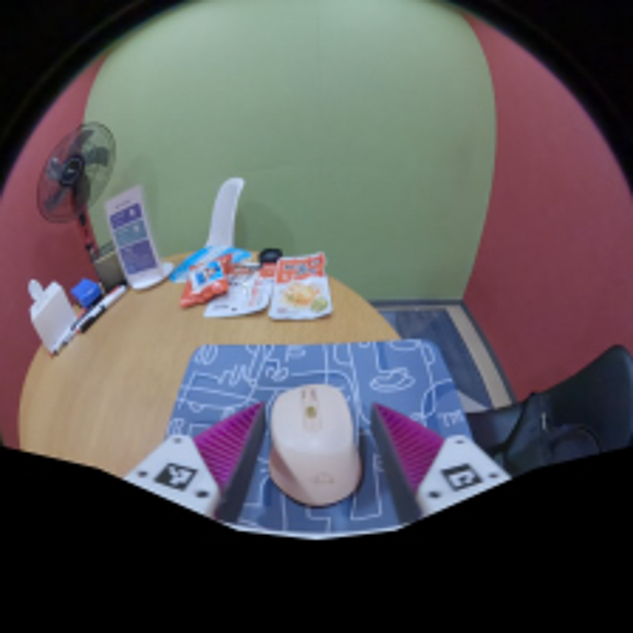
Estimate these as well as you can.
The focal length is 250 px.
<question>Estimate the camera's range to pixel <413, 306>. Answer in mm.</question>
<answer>Roughly 1501 millimetres</answer>
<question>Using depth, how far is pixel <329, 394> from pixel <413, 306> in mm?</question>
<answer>Roughly 1437 millimetres</answer>
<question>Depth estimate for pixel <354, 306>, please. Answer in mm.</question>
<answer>Roughly 349 millimetres</answer>
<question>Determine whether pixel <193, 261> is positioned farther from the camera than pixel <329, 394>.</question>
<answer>Yes</answer>
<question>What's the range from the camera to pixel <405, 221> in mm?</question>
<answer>Roughly 1149 millimetres</answer>
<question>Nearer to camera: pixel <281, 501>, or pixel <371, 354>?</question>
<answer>Pixel <281, 501></answer>
